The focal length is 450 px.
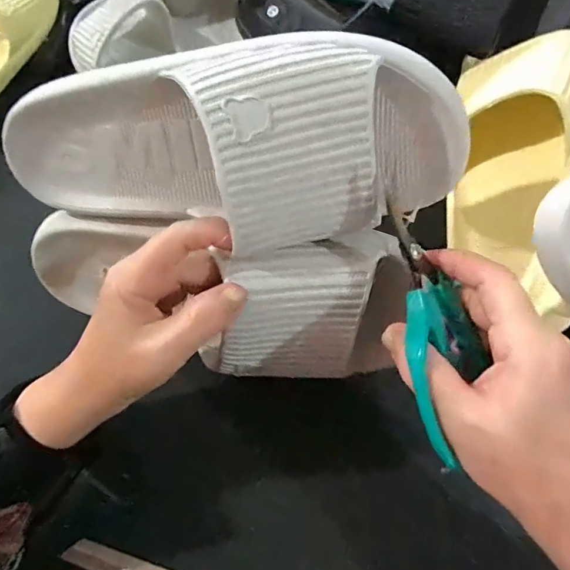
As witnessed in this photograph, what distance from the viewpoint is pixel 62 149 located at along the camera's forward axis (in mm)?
266

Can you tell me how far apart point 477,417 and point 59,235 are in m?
0.276

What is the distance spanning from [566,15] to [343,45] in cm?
21.7

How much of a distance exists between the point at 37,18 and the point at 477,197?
504 mm

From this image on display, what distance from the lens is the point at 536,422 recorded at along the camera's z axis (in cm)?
21.9

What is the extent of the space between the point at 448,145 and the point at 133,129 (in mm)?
187

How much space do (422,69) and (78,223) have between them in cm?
24.4

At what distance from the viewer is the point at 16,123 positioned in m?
0.258

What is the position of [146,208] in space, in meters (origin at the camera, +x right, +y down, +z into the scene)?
(-0.095, -0.053, 0.296)

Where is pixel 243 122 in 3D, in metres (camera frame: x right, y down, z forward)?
(-0.021, -0.081, 0.211)

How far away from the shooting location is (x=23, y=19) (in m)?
0.442

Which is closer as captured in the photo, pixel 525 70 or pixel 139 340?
pixel 139 340

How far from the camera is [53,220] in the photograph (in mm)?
307

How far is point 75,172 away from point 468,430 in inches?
10.38

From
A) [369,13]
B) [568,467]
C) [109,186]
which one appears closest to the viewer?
[568,467]

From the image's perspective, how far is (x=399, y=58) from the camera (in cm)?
22.7

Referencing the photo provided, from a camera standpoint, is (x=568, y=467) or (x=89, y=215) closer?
(x=568, y=467)

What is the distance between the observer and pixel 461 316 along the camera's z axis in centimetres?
25.9

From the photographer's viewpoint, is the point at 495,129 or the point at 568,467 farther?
the point at 495,129

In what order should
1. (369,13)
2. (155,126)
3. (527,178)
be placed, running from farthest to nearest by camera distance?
(369,13) > (527,178) > (155,126)

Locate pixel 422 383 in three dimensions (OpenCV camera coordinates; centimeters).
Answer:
(6.2, 4.2, 22.8)

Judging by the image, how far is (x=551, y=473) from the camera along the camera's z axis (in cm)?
21.9

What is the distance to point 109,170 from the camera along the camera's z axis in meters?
0.281
